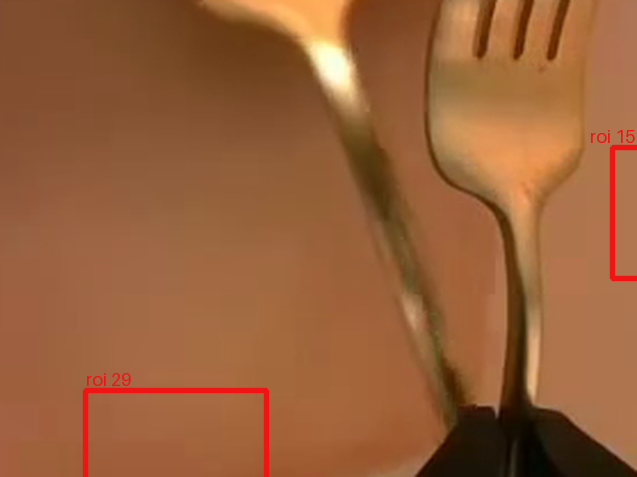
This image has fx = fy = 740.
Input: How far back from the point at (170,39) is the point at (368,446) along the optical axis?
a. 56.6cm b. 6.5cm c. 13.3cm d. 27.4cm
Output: b.
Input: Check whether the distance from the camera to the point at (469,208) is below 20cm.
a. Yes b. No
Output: a.
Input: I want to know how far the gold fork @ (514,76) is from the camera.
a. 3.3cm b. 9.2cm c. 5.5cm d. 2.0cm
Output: b.
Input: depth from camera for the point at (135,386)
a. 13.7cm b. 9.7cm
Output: a.
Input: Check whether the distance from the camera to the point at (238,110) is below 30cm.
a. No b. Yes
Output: b.
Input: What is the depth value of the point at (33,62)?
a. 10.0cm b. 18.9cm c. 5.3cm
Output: a.
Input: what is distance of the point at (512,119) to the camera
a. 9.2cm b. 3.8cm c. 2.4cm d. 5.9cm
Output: a.
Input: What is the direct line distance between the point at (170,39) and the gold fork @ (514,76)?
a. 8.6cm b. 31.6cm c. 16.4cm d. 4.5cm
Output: d.
